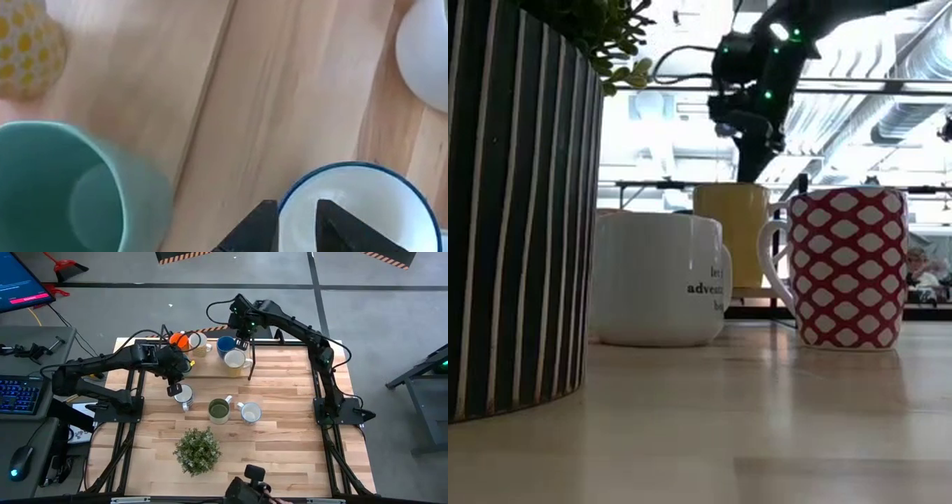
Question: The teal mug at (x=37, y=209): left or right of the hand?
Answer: left

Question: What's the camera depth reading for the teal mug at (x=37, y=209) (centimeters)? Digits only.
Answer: 21

